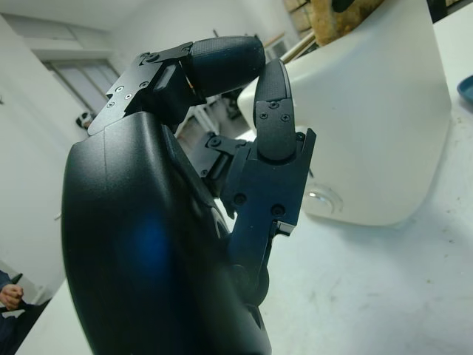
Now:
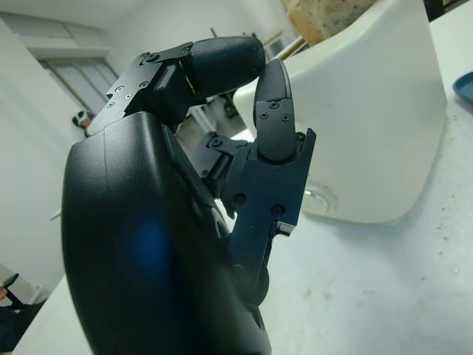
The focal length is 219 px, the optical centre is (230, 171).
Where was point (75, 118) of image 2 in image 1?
[78, 119]
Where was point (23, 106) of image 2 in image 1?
[27, 107]
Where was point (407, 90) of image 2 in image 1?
[412, 92]
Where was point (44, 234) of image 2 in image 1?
[47, 234]
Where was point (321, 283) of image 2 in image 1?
[326, 285]
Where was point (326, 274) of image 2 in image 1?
[330, 276]
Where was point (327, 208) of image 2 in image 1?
[332, 210]
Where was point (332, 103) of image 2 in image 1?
[338, 105]
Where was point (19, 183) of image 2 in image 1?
[22, 184]
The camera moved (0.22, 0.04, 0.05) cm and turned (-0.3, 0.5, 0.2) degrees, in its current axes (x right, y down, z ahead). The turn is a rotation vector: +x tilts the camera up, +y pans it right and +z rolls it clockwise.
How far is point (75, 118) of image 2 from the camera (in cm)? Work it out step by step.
In image 1: (78, 119)
Lens distortion: small
With the camera's turn undone = (78, 119) rotated by (0.3, -0.5, -0.2) degrees = (75, 118)
Disparity in x = 75 − 75 = 0 px, too small to triangulate
Estimated depth ≈ 201.6 cm
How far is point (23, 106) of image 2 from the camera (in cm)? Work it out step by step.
In image 1: (27, 107)
Lens distortion: small
With the camera's turn undone = (27, 107) rotated by (0.3, -0.5, -0.2) degrees = (23, 106)
Disparity in x = 23 − 23 = 0 px, too small to triangulate
Estimated depth ≈ 164.9 cm
